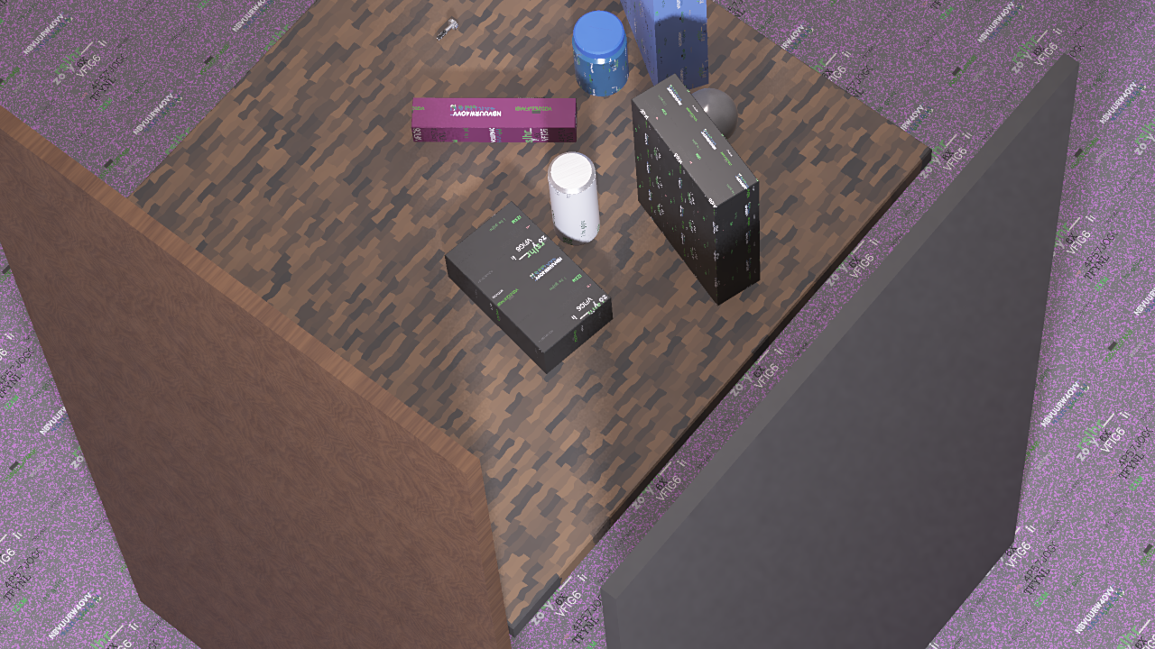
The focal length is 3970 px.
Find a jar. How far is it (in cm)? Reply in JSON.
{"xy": [600, 53], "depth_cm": 449.5}
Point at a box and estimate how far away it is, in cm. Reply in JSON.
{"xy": [494, 120], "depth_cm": 453.8}
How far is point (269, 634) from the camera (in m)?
4.965
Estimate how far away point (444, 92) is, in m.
4.598
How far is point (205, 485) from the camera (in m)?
4.599
